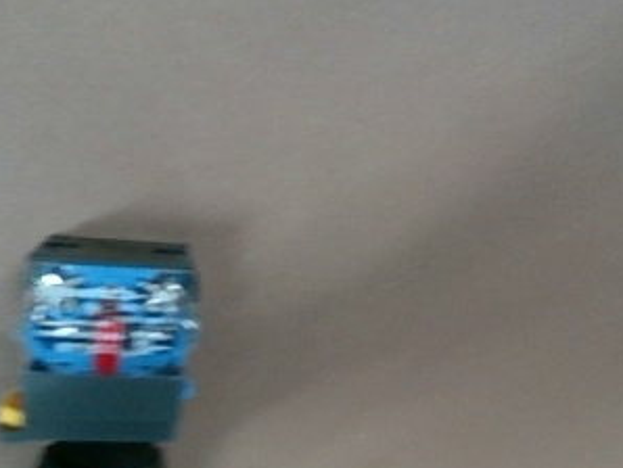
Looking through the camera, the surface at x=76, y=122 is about 18.5cm away.
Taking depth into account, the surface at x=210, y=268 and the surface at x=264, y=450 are 5.0cm apart.
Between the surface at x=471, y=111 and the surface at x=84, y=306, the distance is 10.3cm.
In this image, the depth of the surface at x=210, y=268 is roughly 19.7cm.
